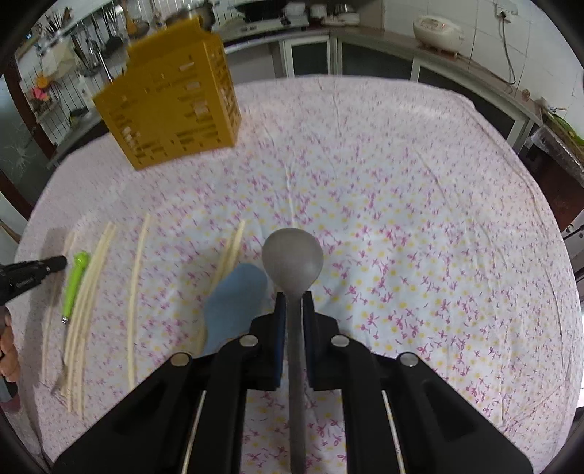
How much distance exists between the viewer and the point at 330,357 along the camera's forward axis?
0.070 metres

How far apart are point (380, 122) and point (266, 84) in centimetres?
22.1

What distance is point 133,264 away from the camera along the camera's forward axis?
171 mm

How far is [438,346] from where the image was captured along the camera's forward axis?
0.116 metres

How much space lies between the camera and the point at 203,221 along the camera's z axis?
0.187m

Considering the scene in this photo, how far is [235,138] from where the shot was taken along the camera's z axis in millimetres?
241

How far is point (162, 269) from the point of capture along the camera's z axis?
16.6cm

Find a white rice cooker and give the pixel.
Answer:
(438, 31)

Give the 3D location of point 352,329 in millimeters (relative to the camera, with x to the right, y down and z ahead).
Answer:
(38, 57, 131)

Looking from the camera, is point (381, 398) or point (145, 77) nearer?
point (381, 398)

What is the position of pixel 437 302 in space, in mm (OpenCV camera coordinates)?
(104, 45, 132)

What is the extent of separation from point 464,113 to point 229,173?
0.403m

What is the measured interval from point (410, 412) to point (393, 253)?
0.412ft

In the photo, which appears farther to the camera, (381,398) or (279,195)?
(279,195)

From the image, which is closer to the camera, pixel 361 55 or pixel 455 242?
pixel 455 242

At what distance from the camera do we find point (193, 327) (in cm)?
14.1

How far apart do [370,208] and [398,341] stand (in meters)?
0.106

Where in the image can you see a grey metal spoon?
[292,259]

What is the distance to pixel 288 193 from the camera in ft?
0.632
